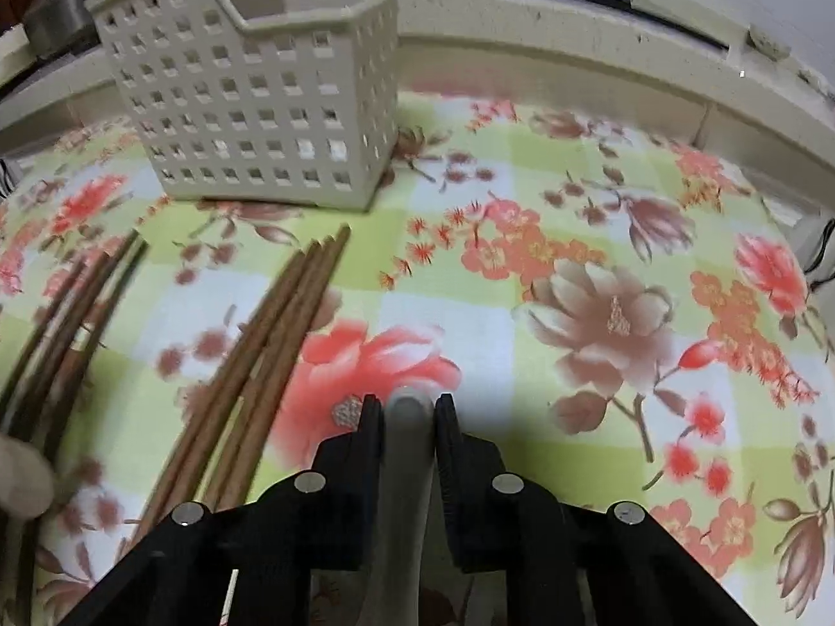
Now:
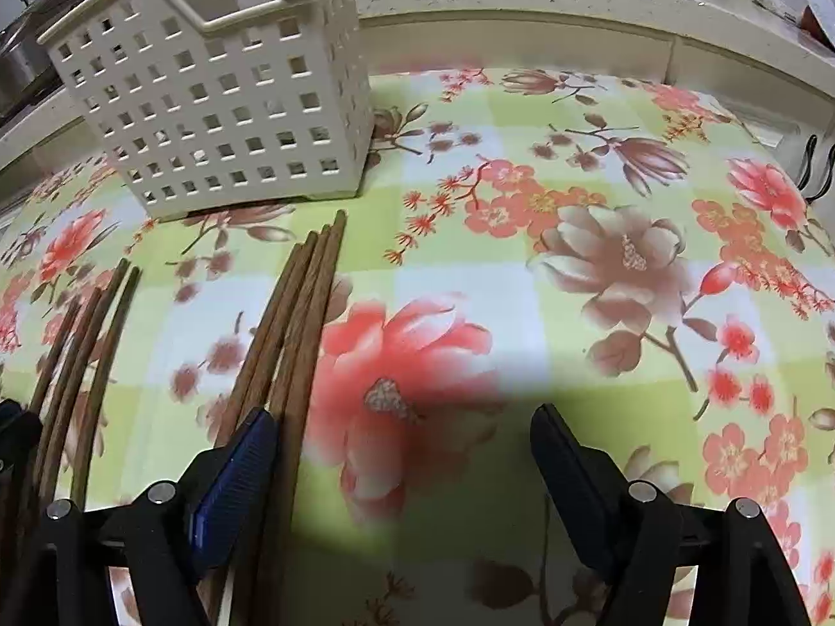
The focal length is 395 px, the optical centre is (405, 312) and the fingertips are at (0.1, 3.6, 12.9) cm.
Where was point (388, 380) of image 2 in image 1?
[356, 398]
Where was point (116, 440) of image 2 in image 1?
[97, 402]
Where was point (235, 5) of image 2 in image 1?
[281, 3]
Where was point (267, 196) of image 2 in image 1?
[278, 197]
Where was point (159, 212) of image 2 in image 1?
[175, 190]
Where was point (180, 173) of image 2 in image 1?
[200, 159]
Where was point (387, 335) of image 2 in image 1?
[364, 354]
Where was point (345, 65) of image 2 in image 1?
[374, 83]
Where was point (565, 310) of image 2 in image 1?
[539, 362]
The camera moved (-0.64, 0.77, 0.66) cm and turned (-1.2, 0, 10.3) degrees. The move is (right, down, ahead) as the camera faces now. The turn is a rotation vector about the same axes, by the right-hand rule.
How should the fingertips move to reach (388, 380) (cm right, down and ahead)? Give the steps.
In image 1: (356, 398)
Lens distortion: small
Corrected for the turn = (356, 398) rotated by (1.2, 0, -10.3) degrees = (372, 397)
Disparity in y = 397 − 380 = 17 px
Pixels from centre = 397 − 312 = 85 px
Depth = (focal length × move down − pixels from centre × move ahead) ÷ disparity = (395 × 0.77 − 85 × 0.66) ÷ 17 = (304.15 − 56.1) ÷ 17 = 248.05 ÷ 17 = 14.6 cm
Right of the camera = (x − centre x) × depth ÷ focal length = (388 − 405) × 14.6 ÷ 395 = -0.6 cm
Down from the camera = (y − centre y) × depth ÷ focal length = (380 − 312) × 14.6 ÷ 395 = 2.5 cm
Offset = (right, down, depth) − fingertips = (-0.6, 2.5, 14.6) − (0.1, 3.6, 12.9) = (-0.7, -1.1, 1.7) cm
Between the fingers? no
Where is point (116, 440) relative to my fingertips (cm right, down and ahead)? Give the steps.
In image 1: (97, 402)
Lens distortion: too large to triangulate
Estimated depth ≈ 13.5 cm
Right of the camera ≈ -12.9 cm
Down from the camera ≈ 5.7 cm
Offset = (right, down, depth) − fingertips = (-12.9, 5.7, 13.5) − (0.1, 3.6, 12.9) = (-13.0, 2.1, 0.6) cm
Between the fingers? no
